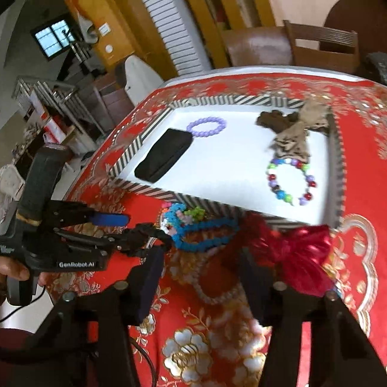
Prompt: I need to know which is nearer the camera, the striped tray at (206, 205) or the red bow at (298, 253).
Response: the red bow

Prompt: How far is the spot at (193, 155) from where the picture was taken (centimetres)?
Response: approximately 28.7 cm

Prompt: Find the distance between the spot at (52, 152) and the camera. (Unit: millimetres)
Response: approximately 107 mm

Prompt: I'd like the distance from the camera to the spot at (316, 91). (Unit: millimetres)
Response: approximately 305 mm

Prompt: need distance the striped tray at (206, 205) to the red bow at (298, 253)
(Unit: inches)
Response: approximately 4.2 in

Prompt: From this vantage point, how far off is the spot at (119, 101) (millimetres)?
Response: approximately 1007 mm

